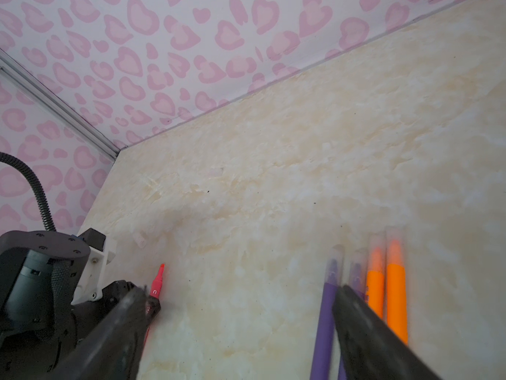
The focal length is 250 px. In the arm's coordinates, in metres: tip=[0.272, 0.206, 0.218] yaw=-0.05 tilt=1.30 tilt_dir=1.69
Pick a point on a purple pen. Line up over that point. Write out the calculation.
Purple pen: at (332, 277)
Spot straight below the gripper: (359, 370)
Gap right in the picture ≈ -0.002 m
Gap up in the picture ≈ 0.077 m
Picture right, in the arm's axes = (cos(yaw), sin(yaw)) = (cos(-0.05), sin(-0.05)) = (0.999, -0.050)
Picture up, in the arm's axes = (-sin(yaw), cos(yaw)) = (0.050, 0.999)
Move = gap right * picture right + gap up * picture up = -0.002 * (0.999, -0.050) + 0.077 * (0.050, 0.999) = (0.002, 0.077) m
Target = tip + move = (0.272, 0.206) + (0.002, 0.077) = (0.274, 0.283) m
Distance to move = sqrt(0.002^2 + 0.077^2) = 0.077 m
Lined up before the move (within 0.02 m)? 0.077 >= 0.02, so no
